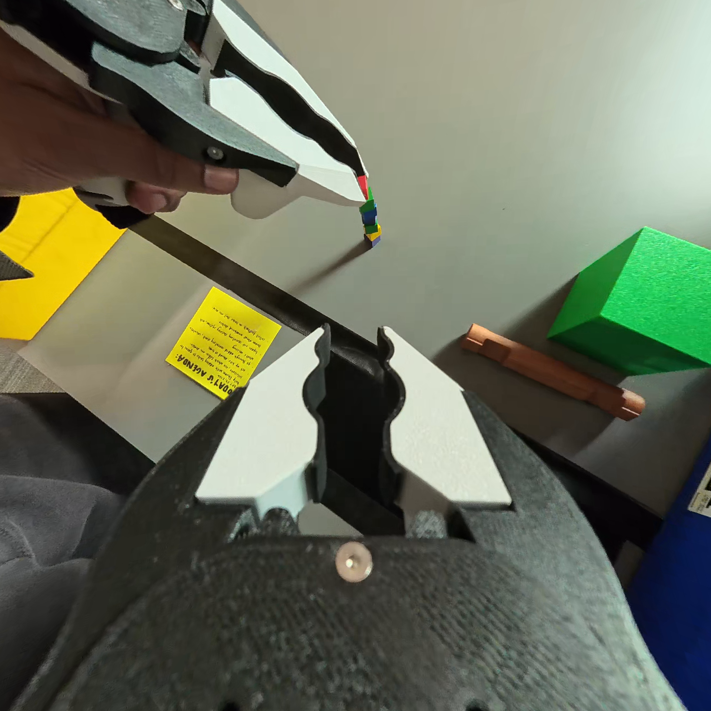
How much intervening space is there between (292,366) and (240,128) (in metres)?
0.099

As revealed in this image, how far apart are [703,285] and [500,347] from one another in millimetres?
105

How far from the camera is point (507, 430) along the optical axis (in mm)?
79

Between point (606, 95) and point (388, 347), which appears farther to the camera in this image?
point (606, 95)

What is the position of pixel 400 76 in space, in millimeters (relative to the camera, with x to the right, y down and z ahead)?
(42, -261, 279)

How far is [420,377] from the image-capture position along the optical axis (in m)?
0.099

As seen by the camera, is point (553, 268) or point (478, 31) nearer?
point (553, 268)

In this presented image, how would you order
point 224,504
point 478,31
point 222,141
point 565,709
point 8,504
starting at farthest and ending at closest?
point 478,31
point 8,504
point 222,141
point 224,504
point 565,709

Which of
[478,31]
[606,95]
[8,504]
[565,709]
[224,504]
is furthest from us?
[478,31]

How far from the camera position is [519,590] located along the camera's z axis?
0.153 feet

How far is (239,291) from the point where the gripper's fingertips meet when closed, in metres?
0.159

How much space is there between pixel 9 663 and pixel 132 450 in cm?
15.3

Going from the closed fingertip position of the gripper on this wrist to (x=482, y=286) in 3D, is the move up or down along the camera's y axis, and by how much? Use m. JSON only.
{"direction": "up", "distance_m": 0.041}

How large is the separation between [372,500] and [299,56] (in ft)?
1.375

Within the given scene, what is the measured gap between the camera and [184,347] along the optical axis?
0.264 metres

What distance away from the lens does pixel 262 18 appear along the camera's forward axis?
31.0cm

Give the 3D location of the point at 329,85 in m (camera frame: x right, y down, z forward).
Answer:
(-0.025, -0.260, 0.287)

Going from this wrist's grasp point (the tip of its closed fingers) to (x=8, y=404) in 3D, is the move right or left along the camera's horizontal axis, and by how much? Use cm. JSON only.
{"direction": "left", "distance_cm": 33.0}

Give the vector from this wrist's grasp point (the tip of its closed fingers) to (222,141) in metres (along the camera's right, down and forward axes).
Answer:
(-0.049, -0.065, -0.042)

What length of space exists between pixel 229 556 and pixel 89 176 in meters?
0.164

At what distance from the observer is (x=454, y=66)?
27.3 centimetres

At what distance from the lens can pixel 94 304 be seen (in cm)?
28.2

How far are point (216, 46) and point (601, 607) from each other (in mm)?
218

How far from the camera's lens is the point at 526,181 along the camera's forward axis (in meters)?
0.248

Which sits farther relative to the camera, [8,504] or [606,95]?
[606,95]

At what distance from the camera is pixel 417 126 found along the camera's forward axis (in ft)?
0.882

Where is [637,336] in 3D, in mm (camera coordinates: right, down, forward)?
(157, -11, 167)
